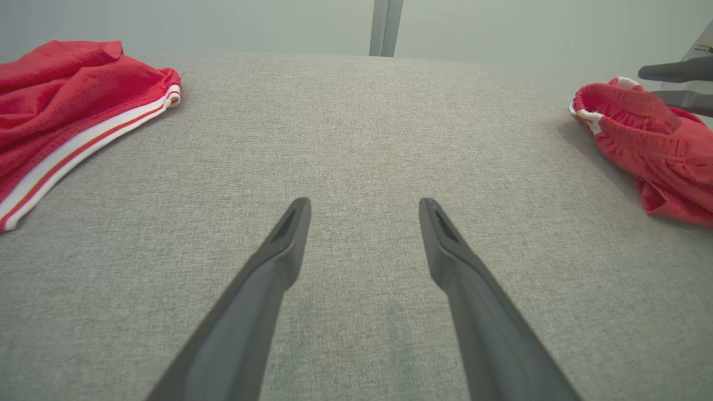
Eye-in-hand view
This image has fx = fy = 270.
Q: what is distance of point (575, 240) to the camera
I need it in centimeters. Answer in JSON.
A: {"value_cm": 18}
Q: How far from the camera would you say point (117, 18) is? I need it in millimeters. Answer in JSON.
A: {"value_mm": 505}
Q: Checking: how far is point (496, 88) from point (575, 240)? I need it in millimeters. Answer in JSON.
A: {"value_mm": 205}
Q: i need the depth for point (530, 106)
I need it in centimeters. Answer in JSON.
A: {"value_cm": 29}
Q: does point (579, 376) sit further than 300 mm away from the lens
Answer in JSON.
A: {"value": false}
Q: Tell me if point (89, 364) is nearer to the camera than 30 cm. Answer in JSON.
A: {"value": true}
